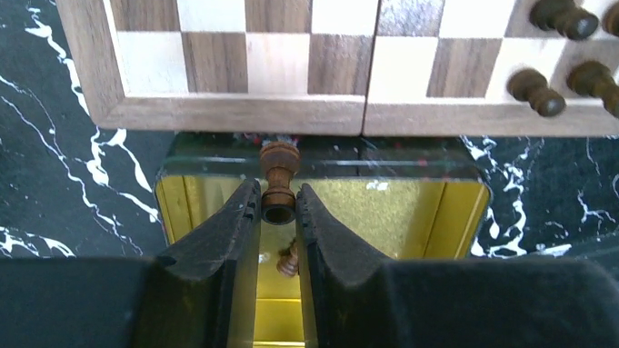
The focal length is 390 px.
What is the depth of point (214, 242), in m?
0.087
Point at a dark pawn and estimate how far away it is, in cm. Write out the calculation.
Pixel: (556, 15)
Edges: (534, 5), (597, 27)
Apparent size = sqrt((597 - 534)^2 + (27 - 5)^2) = 67 px
Real size: about 2.7 cm
Distance = focal length * real size / apparent size = 390 * 2.7 / 67 = 15.7 cm
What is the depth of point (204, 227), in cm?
9.7
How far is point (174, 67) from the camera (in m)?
0.188
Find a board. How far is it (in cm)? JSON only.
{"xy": [308, 27], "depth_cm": 17.6}
